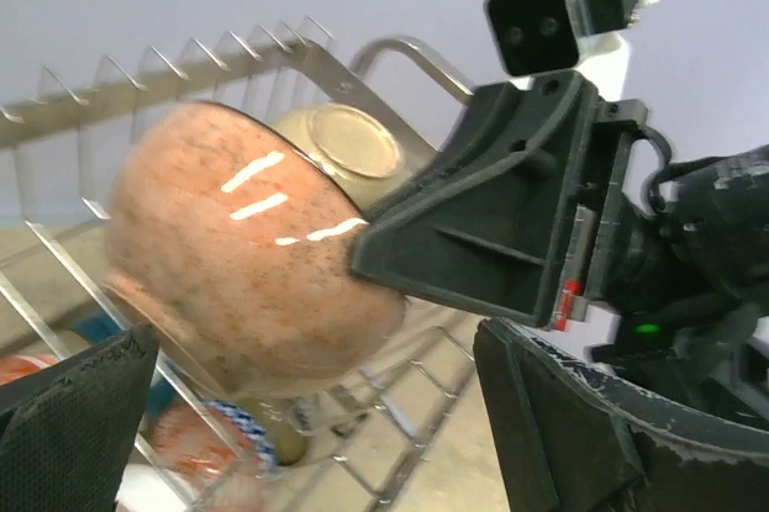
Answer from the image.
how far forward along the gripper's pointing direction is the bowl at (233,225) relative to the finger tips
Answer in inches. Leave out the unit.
1.2
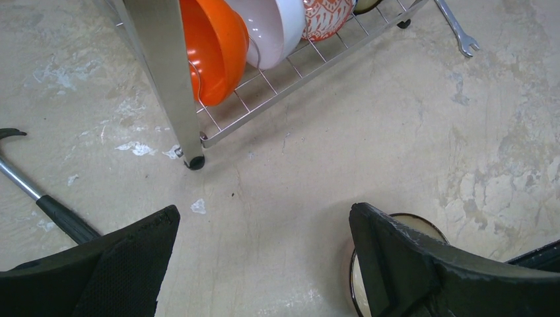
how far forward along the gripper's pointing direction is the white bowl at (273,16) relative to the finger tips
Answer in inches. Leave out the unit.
7.3
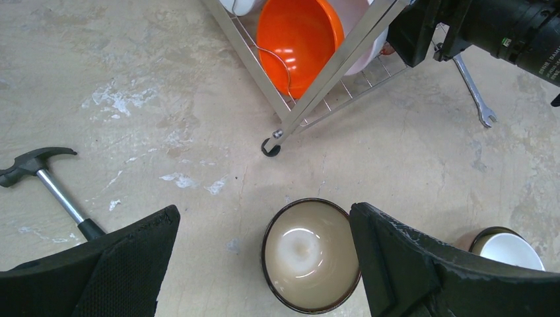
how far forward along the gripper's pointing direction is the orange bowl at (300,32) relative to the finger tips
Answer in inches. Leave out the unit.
9.2
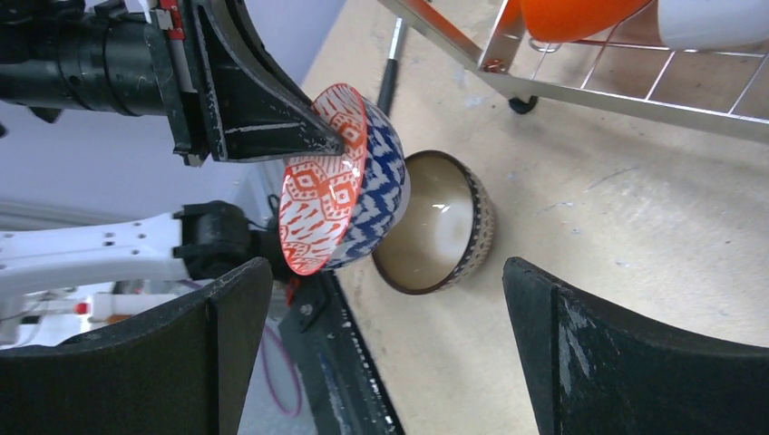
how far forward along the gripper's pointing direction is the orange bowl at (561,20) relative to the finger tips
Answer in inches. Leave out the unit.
5.1
